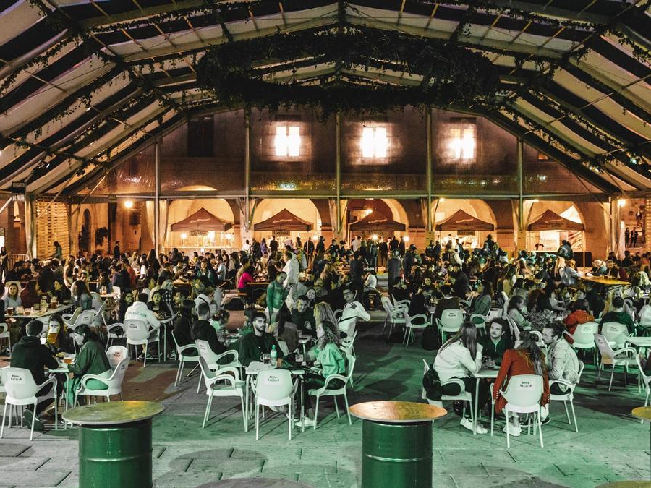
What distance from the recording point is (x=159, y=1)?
12.8 meters

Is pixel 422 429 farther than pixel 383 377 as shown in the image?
No

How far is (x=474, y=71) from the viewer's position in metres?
11.4

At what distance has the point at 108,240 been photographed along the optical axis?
25935 millimetres

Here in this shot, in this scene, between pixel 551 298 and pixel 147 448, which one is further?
pixel 551 298

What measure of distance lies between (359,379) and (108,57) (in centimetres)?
959

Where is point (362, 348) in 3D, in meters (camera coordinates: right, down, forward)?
(0.58, 1.61, 11.46)

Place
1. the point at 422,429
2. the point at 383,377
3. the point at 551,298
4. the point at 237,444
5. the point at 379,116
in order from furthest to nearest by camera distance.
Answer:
1. the point at 379,116
2. the point at 551,298
3. the point at 383,377
4. the point at 237,444
5. the point at 422,429

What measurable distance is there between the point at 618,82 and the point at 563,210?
36.7 ft

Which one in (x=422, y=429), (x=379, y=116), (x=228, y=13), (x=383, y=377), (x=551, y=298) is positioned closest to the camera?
(x=422, y=429)

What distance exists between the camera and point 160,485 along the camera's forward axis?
5.43 metres

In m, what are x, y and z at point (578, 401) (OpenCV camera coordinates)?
(2.74, 1.71, 8.03)

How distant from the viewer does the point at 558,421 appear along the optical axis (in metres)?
7.24

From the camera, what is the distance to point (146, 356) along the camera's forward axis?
10246 mm

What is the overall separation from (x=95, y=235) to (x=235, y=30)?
1257cm

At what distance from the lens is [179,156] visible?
2318cm

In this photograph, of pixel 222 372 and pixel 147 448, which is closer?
pixel 147 448

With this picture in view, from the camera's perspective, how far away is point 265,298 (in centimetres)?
1166

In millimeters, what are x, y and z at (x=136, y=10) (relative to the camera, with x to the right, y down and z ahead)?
(-3266, -4035, 12862)

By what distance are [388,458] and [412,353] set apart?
257 inches

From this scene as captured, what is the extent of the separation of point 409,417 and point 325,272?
31.0 ft

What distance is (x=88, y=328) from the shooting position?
285 inches

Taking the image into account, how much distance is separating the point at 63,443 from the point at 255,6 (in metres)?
9.64
